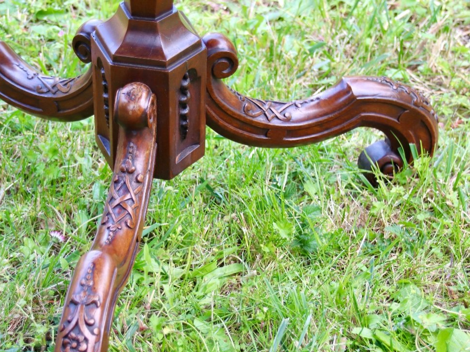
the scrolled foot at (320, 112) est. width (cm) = 7
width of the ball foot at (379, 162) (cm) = 5
